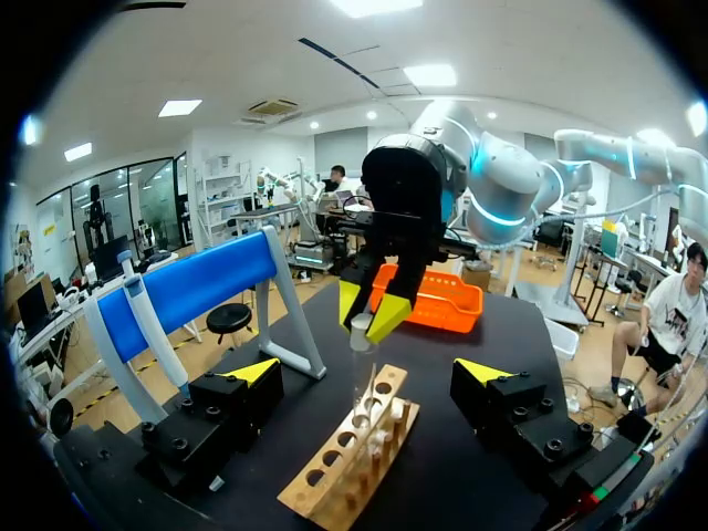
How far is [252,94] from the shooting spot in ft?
7.753

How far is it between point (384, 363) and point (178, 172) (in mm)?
5984

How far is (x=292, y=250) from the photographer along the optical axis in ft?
10.261

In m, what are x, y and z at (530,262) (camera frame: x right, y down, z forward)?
(2.767, -0.222, 3.217)

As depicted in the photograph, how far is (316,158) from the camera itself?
588.8cm

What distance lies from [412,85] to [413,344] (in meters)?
3.686

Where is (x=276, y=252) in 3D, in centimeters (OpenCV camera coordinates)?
(-13.3, -3.5, 33.5)

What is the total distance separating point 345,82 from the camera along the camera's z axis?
249.3 centimetres

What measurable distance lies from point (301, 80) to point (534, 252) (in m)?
4.929

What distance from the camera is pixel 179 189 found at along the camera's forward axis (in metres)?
3.895

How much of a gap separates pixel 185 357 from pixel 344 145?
5.808 metres

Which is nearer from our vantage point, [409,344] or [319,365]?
[319,365]

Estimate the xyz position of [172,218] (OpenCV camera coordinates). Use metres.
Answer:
(-4.517, -1.352, 4.011)

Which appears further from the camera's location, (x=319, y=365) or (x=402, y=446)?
(x=319, y=365)

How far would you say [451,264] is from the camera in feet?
9.912

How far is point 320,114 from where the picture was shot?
3.595 m

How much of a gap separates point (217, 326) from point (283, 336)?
3.093ft

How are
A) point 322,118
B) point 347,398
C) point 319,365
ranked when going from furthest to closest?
point 322,118 > point 319,365 > point 347,398

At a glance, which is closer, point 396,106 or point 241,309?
point 241,309

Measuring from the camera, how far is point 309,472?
0.559ft

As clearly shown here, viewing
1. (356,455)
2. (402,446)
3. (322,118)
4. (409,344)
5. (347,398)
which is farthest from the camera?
(322,118)

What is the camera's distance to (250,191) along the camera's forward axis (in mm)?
4458
